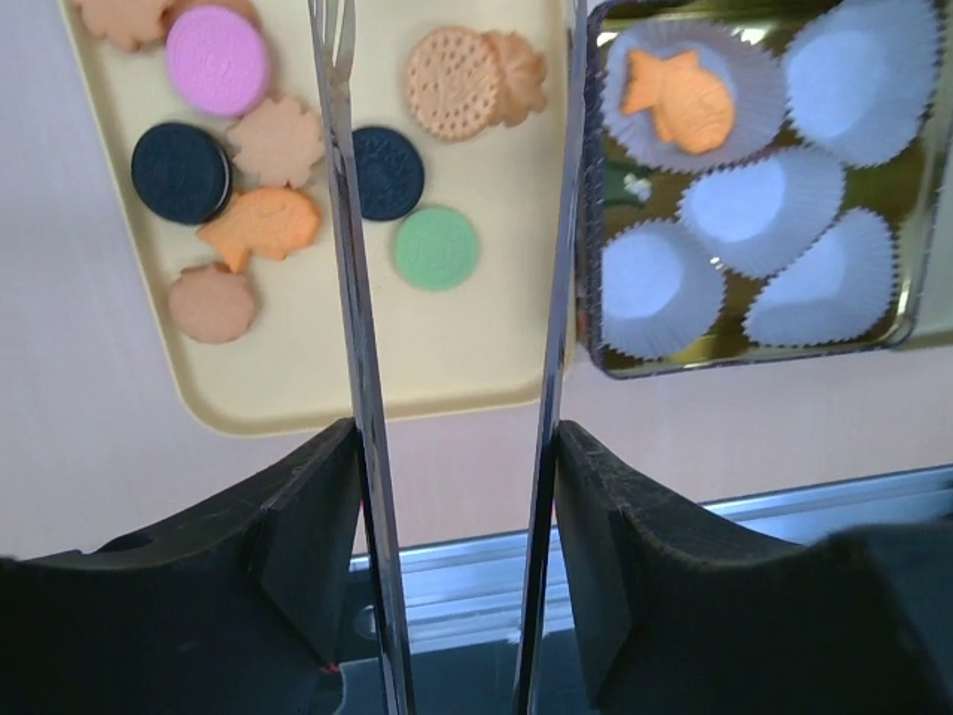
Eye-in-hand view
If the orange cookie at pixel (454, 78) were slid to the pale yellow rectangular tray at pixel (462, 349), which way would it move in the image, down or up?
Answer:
down
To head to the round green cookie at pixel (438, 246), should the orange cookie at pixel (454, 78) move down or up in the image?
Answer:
down
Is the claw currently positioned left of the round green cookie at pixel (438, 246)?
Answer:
no
